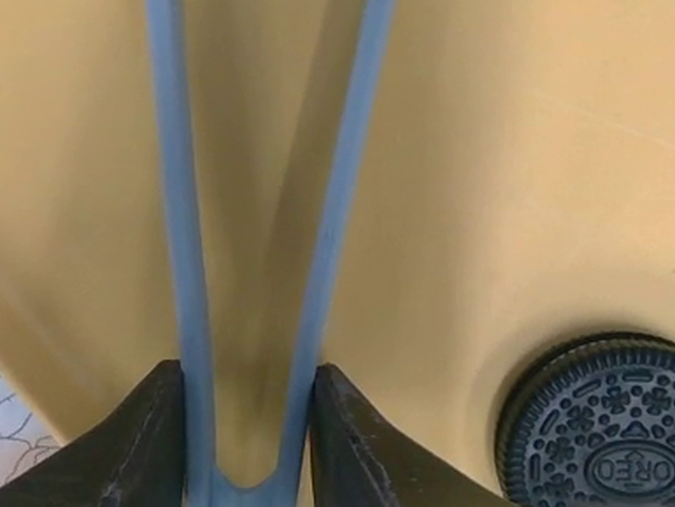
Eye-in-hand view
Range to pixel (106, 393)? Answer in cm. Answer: Approx. 15.2 cm.
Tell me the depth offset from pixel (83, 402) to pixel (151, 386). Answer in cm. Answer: Approx. -2.7 cm.
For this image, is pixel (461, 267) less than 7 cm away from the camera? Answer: No.
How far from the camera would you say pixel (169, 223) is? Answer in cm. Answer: Approx. 14.4 cm.
